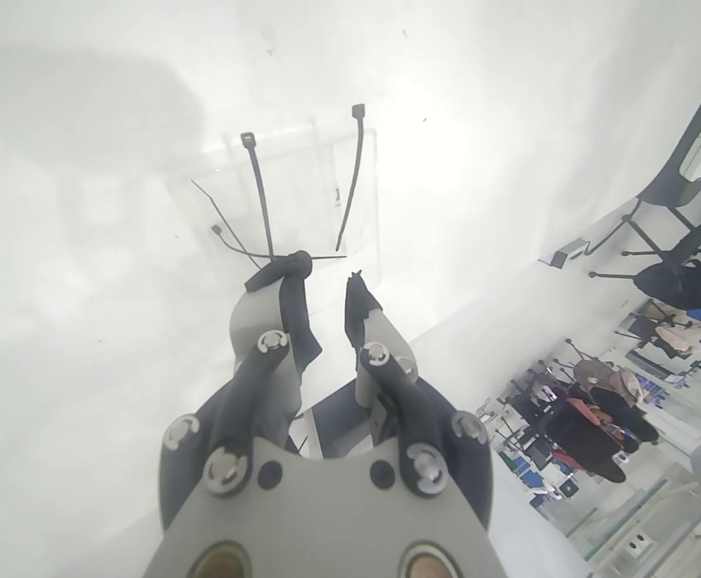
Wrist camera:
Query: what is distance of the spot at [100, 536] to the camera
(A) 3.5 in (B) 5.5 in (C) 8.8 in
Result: C
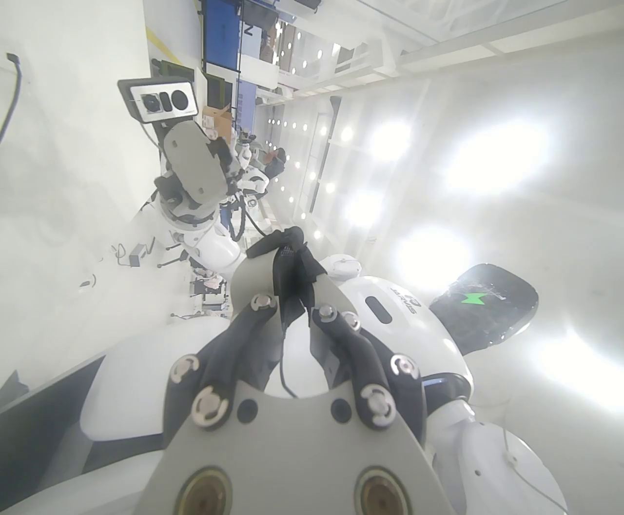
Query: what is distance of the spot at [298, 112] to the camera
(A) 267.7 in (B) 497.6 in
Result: A
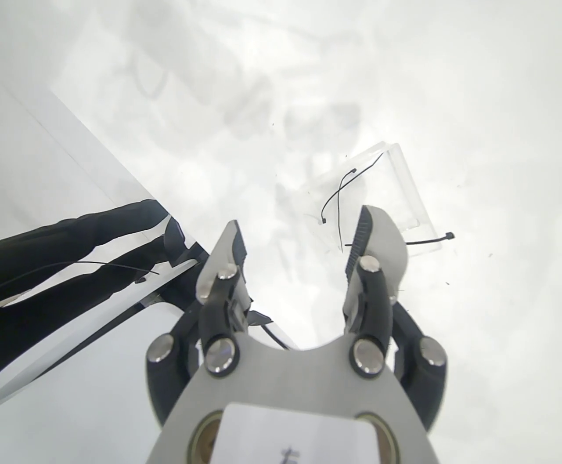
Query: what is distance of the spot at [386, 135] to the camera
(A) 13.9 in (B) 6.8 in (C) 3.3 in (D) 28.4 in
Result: B
